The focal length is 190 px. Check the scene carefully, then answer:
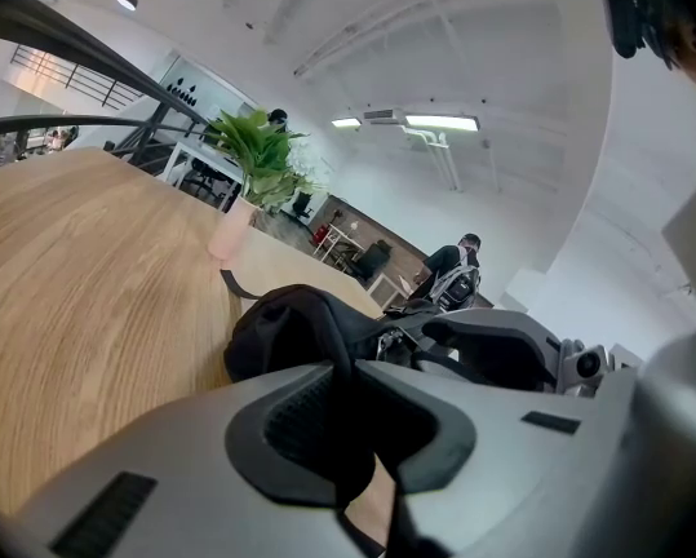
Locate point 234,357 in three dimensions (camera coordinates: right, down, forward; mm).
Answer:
(-100, 70, 152)

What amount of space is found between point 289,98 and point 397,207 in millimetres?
3926

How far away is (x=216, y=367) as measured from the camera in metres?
0.178

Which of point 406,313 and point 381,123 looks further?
point 381,123

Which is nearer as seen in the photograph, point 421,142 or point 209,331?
point 209,331

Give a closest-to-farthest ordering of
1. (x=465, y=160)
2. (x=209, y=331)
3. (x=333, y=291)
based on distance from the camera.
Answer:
1. (x=209, y=331)
2. (x=333, y=291)
3. (x=465, y=160)

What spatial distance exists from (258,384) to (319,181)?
13.47 inches

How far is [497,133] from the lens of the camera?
1.800 meters

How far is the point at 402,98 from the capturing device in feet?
8.508

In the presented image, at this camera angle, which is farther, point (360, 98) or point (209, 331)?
point (360, 98)

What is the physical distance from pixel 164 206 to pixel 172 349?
37.5 cm

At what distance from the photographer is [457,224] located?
295.9 cm

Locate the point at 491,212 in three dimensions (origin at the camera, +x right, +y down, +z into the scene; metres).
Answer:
(2.307, -1.036, 2.638)

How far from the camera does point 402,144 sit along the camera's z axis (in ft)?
11.446

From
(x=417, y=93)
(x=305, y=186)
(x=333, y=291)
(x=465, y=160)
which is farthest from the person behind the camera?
(x=465, y=160)

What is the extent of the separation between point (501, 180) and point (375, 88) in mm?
2816

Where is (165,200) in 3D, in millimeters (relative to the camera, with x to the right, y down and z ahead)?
(-436, -183, 338)

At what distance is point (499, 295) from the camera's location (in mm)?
2343

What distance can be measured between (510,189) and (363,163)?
11.986ft

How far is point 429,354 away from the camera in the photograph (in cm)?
11.3

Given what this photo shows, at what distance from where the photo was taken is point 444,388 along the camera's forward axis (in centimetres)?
6.8

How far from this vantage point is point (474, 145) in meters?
2.265

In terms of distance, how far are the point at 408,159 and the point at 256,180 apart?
4.572m
